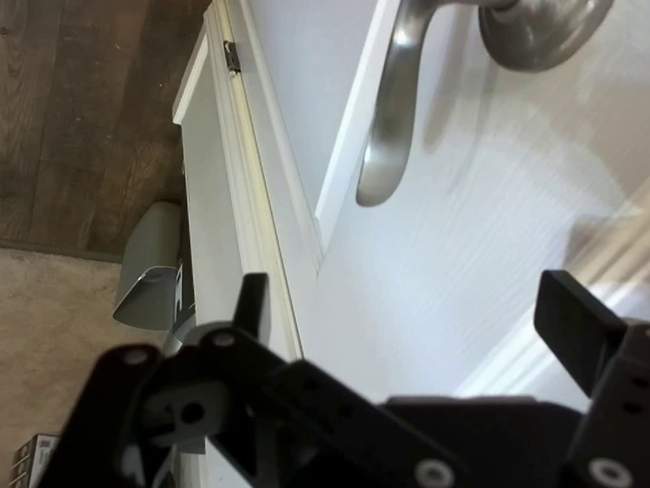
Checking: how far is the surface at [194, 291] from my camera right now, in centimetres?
87
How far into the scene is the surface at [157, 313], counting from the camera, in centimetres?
135
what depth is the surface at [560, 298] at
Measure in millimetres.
148
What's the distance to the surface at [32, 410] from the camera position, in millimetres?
2102
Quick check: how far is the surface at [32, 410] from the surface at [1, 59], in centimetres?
163
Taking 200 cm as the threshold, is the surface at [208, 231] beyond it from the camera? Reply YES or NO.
NO
